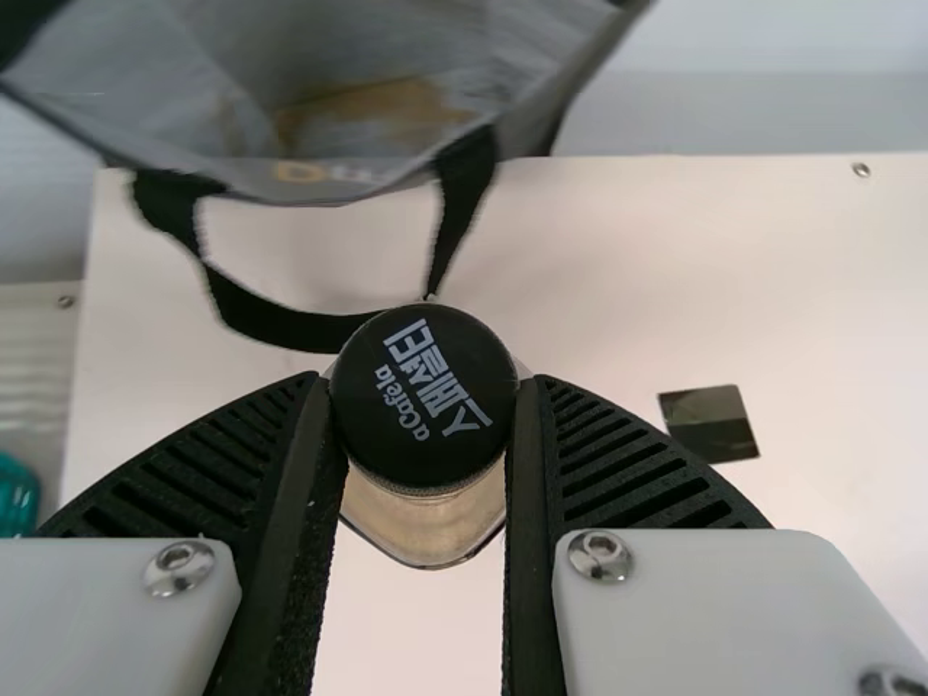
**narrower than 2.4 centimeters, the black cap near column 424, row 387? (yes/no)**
no

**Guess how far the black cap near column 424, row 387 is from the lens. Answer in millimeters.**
117 millimeters

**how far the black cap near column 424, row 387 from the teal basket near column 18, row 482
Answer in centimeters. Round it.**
46 centimeters

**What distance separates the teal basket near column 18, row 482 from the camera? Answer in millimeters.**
422 millimeters

